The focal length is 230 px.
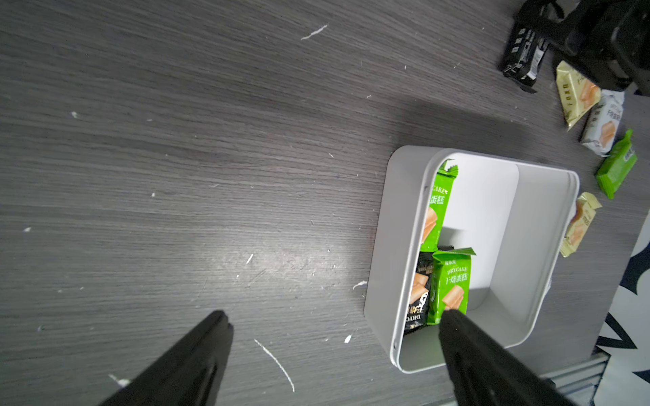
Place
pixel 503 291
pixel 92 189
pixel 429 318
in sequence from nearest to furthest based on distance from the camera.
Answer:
pixel 92 189
pixel 429 318
pixel 503 291

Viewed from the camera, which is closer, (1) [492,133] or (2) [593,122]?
(1) [492,133]

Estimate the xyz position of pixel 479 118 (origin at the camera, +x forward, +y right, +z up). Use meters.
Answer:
(0.239, 0.160, 0.079)

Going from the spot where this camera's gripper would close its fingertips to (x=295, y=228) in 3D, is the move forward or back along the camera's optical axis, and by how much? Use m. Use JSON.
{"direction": "forward", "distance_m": 0.101}

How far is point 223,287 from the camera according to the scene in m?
0.19

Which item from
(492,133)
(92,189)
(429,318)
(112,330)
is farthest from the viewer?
(492,133)

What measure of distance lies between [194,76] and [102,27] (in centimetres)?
5.0

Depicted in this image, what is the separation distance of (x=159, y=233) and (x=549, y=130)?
426 mm

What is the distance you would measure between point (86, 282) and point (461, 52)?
0.35 meters

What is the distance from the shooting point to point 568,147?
0.30 metres

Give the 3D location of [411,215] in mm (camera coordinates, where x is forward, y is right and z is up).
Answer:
(172, 64, -13)

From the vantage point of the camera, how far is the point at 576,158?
0.31m

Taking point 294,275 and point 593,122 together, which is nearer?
point 294,275

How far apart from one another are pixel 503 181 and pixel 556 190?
46 mm

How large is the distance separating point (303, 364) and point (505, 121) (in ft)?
1.07

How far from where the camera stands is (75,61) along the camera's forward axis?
0.13 meters

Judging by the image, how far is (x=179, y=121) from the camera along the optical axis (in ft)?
0.50

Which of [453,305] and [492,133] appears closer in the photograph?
[453,305]

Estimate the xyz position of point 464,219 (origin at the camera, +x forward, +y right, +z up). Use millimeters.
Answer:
(256, 155, -23)

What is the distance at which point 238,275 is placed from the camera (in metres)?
0.19

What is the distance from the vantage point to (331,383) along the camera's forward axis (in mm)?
248

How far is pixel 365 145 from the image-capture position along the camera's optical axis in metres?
0.20

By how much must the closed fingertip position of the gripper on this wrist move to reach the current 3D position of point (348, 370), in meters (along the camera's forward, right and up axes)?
(0.157, 0.024, -0.130)

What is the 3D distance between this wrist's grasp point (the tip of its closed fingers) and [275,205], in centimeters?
11.0

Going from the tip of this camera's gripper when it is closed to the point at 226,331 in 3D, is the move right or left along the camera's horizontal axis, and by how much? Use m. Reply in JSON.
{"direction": "left", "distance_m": 0.046}

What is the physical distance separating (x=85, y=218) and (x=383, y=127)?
0.23 metres

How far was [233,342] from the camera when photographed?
20.0 centimetres
